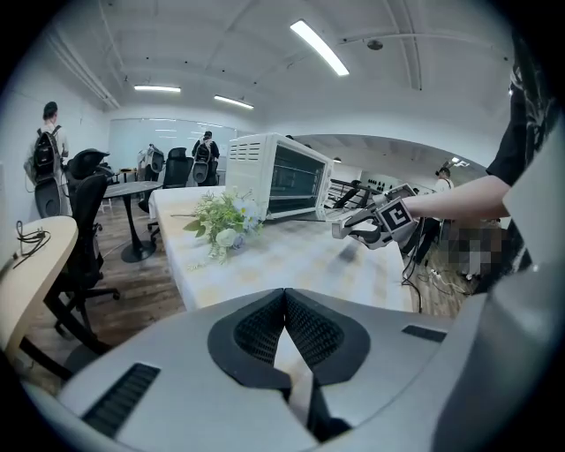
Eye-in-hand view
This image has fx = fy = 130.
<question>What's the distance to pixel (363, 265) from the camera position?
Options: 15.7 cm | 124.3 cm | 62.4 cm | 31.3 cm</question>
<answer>31.3 cm</answer>
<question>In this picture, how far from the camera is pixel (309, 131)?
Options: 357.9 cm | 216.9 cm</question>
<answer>357.9 cm</answer>
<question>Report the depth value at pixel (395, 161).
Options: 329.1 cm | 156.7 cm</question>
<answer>329.1 cm</answer>
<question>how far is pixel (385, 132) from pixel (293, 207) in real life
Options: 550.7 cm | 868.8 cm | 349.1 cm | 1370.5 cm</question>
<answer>349.1 cm</answer>
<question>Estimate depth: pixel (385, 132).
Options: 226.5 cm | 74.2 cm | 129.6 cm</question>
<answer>226.5 cm</answer>
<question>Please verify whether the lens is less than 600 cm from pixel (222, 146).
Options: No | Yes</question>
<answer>Yes</answer>
